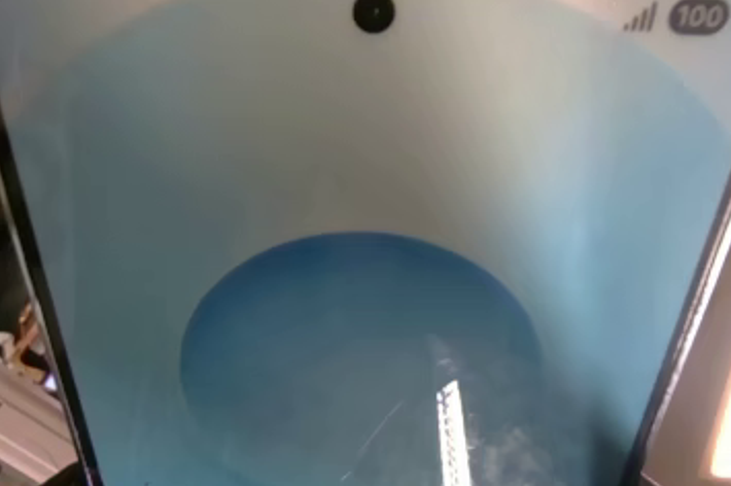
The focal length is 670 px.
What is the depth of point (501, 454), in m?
0.077
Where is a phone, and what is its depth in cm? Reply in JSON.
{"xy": [379, 155], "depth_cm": 6.0}
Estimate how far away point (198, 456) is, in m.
0.079
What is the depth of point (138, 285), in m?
0.068
